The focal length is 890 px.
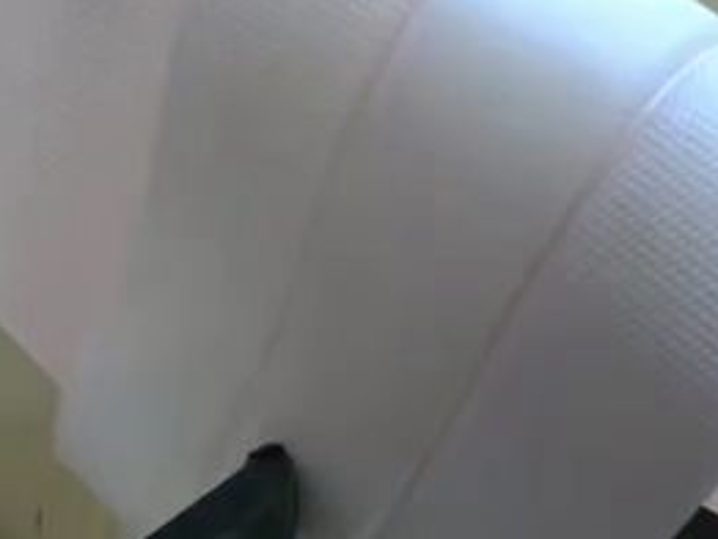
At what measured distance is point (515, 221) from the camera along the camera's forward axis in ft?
0.273

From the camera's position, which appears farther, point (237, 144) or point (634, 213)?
point (237, 144)

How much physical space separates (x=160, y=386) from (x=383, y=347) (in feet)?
0.127

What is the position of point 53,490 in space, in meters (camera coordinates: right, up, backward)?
(-0.056, -0.041, -0.161)

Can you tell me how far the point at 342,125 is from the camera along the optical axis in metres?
0.093

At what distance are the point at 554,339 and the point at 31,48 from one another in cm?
9.6

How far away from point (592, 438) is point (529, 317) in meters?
0.013

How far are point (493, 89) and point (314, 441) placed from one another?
4.3 centimetres

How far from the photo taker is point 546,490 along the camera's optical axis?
3.35 inches

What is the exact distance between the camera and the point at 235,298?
106mm

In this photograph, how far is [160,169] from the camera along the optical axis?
11.3 cm

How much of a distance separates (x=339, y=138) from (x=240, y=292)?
0.077 feet

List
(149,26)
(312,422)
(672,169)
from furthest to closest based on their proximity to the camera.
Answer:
(149,26), (312,422), (672,169)

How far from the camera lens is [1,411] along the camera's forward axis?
0.162m

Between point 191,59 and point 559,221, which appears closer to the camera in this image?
point 559,221

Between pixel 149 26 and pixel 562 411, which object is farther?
pixel 149 26

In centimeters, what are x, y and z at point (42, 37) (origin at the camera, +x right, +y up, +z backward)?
(-4.8, 3.5, -13.8)

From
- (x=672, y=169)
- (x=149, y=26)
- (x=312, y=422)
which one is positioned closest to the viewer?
(x=672, y=169)

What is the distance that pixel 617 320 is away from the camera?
0.079 metres

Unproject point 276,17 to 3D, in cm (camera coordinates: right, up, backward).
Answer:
(-0.9, 2.6, -9.7)

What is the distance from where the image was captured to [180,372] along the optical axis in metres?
0.114

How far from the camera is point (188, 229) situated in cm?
10.9

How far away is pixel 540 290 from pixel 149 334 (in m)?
0.057
